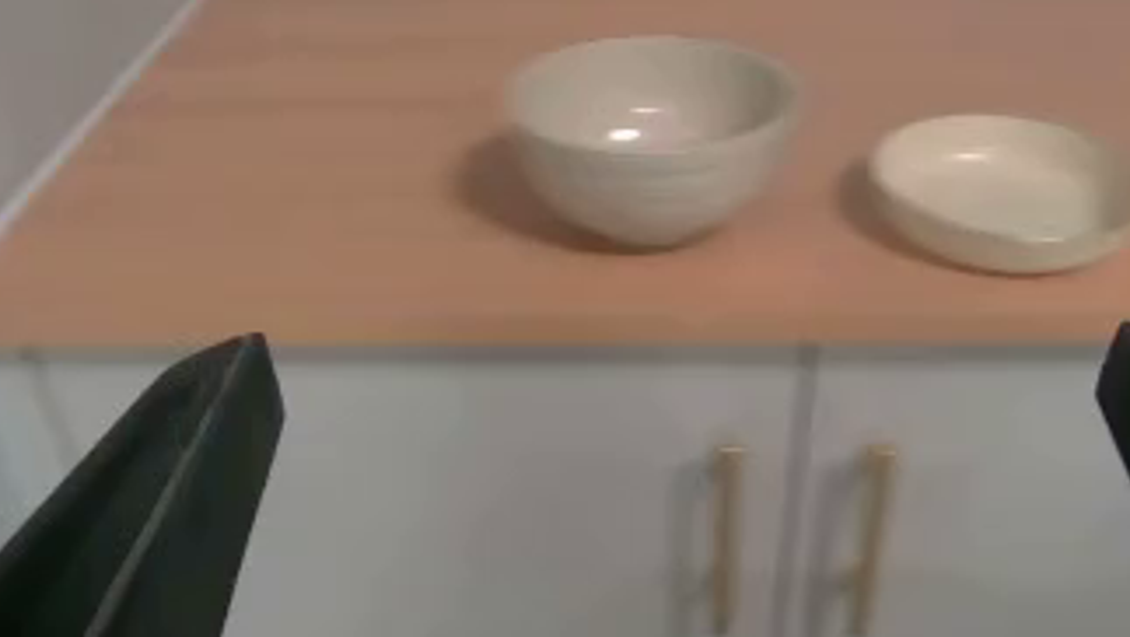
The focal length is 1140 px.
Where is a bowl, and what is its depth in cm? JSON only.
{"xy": [652, 117], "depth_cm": 60.8}
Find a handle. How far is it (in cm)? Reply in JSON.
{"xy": [876, 453], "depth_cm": 57.7}
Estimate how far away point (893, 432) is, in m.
0.576
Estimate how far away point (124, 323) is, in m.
0.503
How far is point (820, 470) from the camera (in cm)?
59.2
